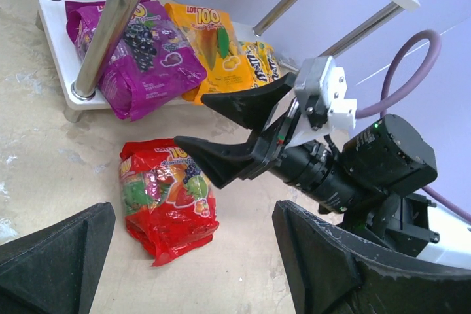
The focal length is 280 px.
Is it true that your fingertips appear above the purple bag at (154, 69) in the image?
No
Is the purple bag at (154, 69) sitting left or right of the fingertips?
Left
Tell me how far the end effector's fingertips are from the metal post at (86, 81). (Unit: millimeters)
Roughly 262 millimeters
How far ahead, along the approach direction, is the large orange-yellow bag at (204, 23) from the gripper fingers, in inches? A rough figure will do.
Roughly 16 inches
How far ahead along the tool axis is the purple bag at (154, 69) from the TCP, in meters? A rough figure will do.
Roughly 0.26 meters
